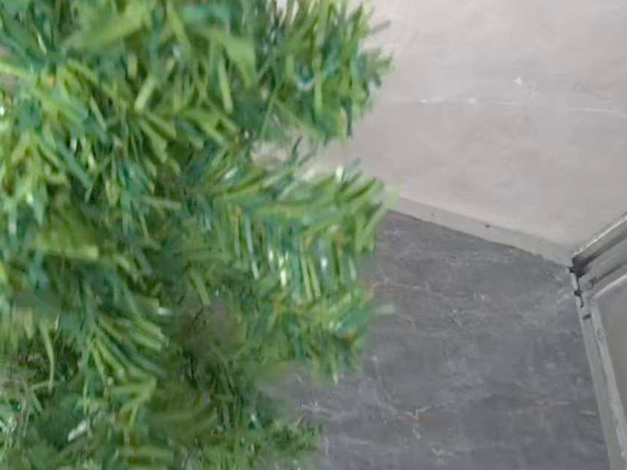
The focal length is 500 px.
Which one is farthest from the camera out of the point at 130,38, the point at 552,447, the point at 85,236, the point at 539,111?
the point at 539,111

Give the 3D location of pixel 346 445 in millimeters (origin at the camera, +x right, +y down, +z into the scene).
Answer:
(22, 161, 432)

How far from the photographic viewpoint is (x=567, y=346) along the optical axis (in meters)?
0.588

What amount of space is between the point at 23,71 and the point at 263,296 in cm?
11.6

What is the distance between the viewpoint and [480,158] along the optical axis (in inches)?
23.39

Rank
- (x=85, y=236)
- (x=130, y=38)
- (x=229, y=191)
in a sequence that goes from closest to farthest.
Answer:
(x=130, y=38) < (x=85, y=236) < (x=229, y=191)

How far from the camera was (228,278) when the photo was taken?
0.658ft

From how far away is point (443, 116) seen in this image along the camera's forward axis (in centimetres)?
56.0

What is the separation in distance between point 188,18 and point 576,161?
0.559 meters

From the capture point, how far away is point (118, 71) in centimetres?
11.4

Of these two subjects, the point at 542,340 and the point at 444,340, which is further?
the point at 542,340

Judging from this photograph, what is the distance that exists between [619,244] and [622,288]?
45 millimetres

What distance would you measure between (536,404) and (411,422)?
0.126 m

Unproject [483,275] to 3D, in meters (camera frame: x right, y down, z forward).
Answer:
(0.159, 0.041, 0.602)

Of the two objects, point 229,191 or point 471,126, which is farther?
point 471,126

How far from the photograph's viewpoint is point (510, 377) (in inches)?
21.22

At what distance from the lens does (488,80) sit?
0.533 meters

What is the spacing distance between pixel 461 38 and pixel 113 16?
1.470ft

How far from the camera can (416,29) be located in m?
0.497

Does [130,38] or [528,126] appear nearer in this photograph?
[130,38]

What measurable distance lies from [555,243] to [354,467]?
0.367m

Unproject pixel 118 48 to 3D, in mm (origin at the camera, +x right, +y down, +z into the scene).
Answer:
(-41, -38, 102)

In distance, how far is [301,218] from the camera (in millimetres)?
181
